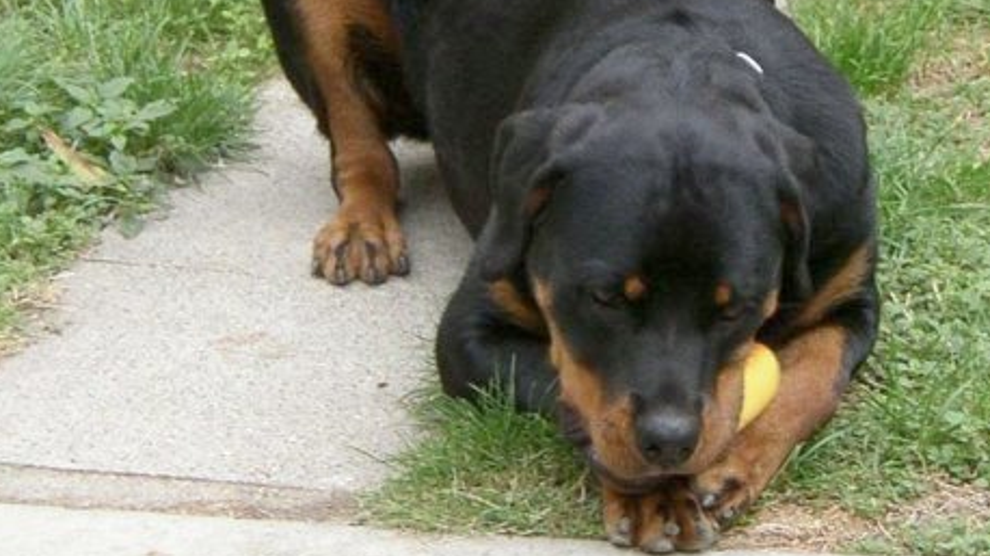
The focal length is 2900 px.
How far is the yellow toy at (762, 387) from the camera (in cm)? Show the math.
Opposite edges: (757, 344), (751, 424)
Real size ≈ 11.6 cm
Size in the image = √((757 − 751)² + (424 − 344)²) = 80 px
Distance = focal length × real size ÷ size in the image = 2900 × 11.6 ÷ 80 = 420.5 cm
